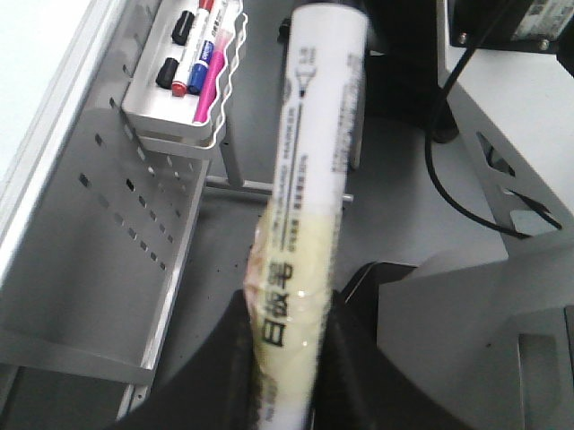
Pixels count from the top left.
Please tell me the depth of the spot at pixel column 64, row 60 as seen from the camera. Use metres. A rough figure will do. approx. 0.26 metres
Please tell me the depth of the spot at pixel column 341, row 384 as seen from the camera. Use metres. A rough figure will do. approx. 0.08 metres
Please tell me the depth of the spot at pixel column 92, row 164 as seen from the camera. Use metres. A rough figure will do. approx. 0.39 metres
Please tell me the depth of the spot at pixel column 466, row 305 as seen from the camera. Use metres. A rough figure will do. approx. 0.59 metres
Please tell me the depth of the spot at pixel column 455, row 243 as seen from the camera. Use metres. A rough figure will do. approx. 1.13 metres
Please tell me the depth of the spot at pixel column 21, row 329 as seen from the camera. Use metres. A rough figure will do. approx. 0.31 metres
